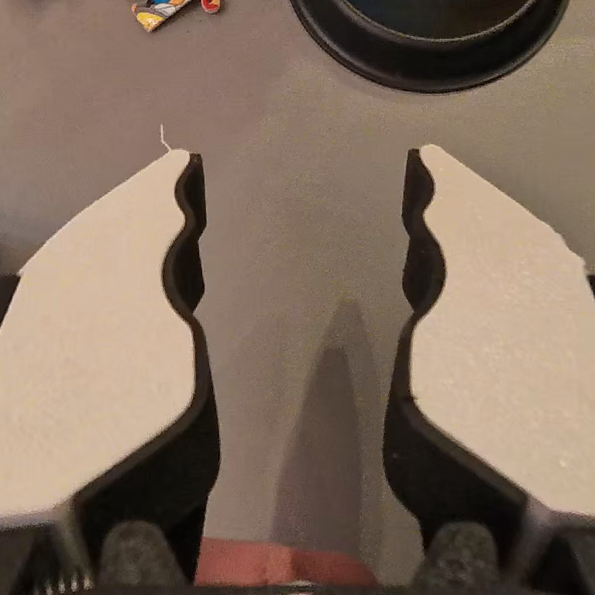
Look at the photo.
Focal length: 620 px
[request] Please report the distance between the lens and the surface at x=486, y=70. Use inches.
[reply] 7.0 inches
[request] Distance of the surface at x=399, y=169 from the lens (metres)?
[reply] 0.181 metres
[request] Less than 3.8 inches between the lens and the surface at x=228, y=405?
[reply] No
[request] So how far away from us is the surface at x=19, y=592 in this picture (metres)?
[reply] 0.061 metres
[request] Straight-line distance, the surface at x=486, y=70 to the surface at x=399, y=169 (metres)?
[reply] 0.040 metres
